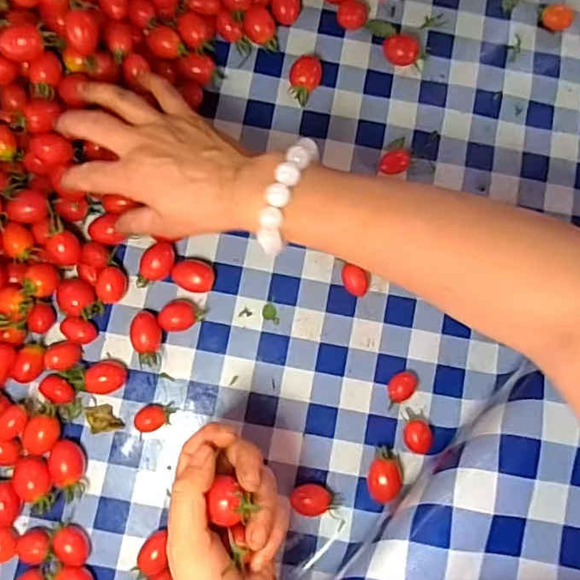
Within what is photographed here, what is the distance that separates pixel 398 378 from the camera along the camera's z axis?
44.2 centimetres

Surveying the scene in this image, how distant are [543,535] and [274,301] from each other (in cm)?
24.7

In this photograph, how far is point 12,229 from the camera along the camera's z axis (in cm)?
42.0

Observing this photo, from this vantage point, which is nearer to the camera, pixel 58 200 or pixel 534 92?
pixel 58 200

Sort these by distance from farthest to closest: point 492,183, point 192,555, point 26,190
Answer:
point 492,183
point 26,190
point 192,555

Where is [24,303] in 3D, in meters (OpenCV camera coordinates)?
(-0.201, 0.010, 0.412)

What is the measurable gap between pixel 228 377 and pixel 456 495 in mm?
190

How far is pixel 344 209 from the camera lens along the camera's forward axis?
0.320m

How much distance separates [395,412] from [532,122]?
286 millimetres

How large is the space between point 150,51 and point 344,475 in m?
0.384

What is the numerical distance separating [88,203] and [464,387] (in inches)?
13.63

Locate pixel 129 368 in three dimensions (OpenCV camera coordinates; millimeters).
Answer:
(-129, 63, 440)

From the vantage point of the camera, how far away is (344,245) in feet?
1.064

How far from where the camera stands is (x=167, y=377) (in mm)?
440

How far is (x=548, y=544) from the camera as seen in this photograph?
0.349 metres

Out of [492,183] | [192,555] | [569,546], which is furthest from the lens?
[492,183]

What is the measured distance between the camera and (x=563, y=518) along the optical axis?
35.0 centimetres

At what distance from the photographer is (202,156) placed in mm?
364

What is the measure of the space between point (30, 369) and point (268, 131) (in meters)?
0.275

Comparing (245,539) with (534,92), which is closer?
(245,539)

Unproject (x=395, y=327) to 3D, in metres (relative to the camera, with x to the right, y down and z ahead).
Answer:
(0.088, 0.031, 0.458)

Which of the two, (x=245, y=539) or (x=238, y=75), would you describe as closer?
(x=245, y=539)

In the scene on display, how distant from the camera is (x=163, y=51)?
17.73 inches
